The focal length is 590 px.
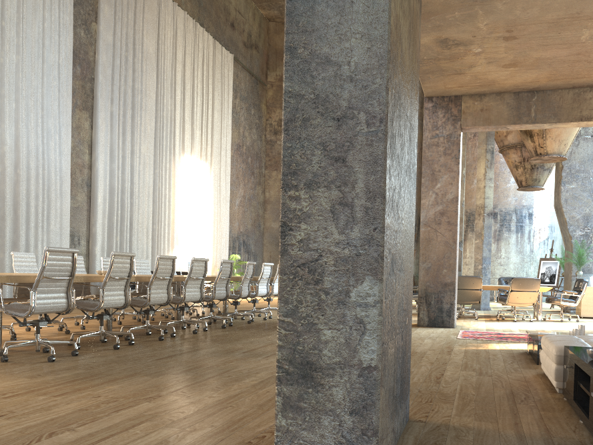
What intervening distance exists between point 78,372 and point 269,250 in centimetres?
2069

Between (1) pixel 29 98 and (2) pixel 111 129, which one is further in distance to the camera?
(2) pixel 111 129

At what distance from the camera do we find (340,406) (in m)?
2.34

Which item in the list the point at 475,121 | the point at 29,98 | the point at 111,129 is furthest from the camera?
the point at 111,129

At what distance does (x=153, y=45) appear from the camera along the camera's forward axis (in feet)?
55.2

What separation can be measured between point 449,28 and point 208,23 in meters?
14.6

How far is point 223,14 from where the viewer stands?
2173cm

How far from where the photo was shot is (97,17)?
581 inches

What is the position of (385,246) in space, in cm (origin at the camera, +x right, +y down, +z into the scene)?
(37, 10, 239)

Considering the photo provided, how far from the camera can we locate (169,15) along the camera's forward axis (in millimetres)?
17674

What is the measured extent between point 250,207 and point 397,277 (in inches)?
839

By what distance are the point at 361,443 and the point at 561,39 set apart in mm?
6873

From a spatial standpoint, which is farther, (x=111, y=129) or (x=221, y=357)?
(x=111, y=129)

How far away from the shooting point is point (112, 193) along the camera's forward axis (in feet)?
48.4

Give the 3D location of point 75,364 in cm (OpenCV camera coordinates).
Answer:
(-192, 123, 503)

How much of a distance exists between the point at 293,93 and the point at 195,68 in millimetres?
17445

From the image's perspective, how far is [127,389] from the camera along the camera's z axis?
13.1 feet

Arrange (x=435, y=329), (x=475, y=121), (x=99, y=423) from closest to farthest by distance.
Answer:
(x=99, y=423) → (x=435, y=329) → (x=475, y=121)

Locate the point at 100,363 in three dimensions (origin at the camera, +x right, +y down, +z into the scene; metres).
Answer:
(-1.73, 1.24, 5.09)

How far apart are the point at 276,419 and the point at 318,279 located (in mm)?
626

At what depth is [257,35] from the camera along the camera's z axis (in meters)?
24.8

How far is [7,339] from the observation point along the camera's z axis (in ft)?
22.0

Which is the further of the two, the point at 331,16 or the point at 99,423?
the point at 99,423
